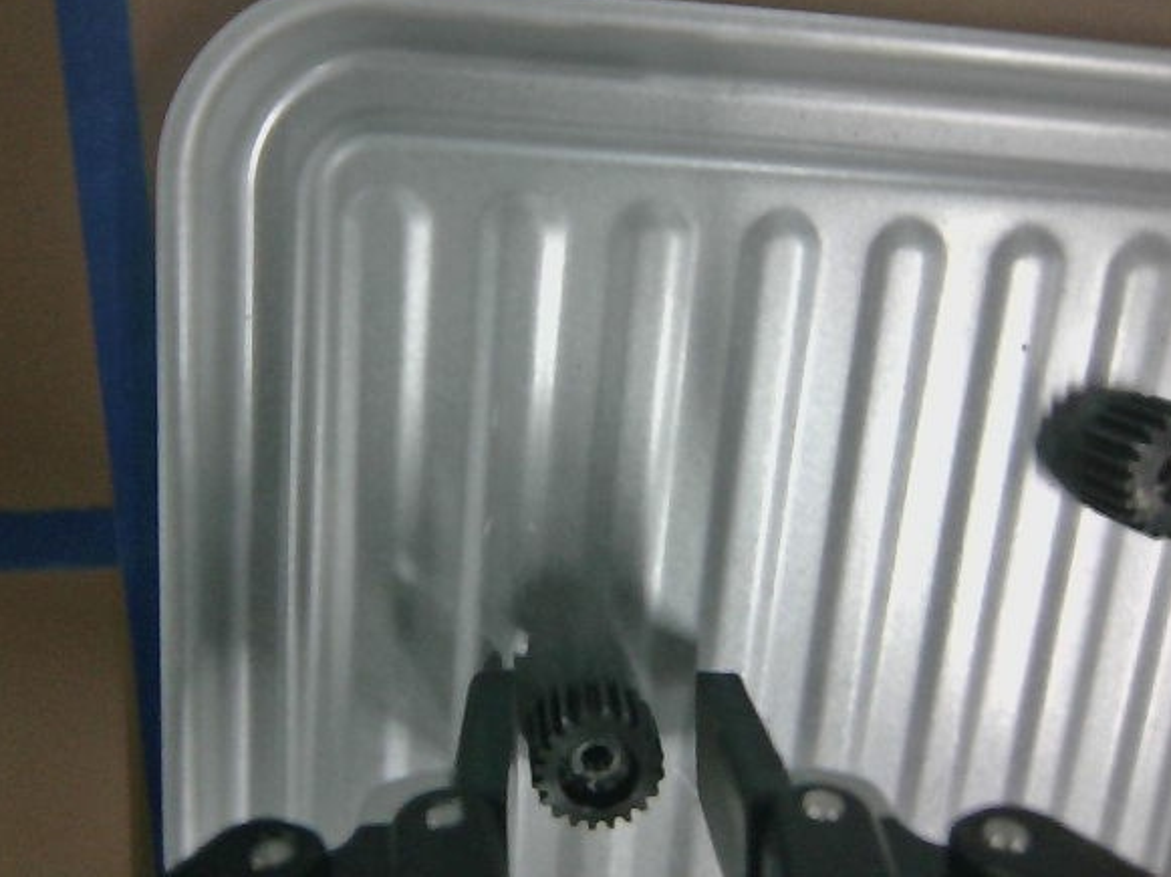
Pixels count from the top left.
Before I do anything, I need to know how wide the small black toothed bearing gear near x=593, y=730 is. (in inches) 0.8
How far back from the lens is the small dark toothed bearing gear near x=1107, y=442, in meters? 0.147
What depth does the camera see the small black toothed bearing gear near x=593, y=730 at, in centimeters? 14.6
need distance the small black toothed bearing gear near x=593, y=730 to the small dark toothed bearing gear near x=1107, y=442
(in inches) 3.7
